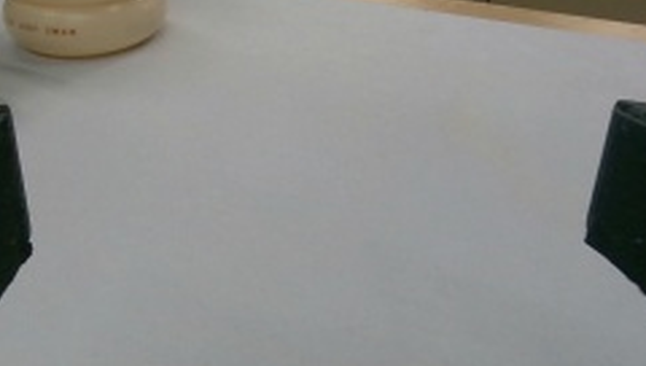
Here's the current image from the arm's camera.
> Is it the spot at (348,41) or the spot at (423,348) that's farther from the camera?
spot at (348,41)
> By how much does the camera's distance to the spot at (467,52) exceed its distance to the spot at (25,157), in cm? Leave out the unit.
11.7
> How far is the spot at (114,318) from me, looking through this camera, in cm? Leave out the unit.
18.2
> So how far away from us is the spot at (475,76) in this picture, in cm? Leave out the unit.
34.0
> The spot at (480,25): more than 16 cm from the lens or not? Reply YES or NO.
YES.
> The spot at (348,41) from the spot at (475,76), distance, in cm? Leave out the unit.
8.6
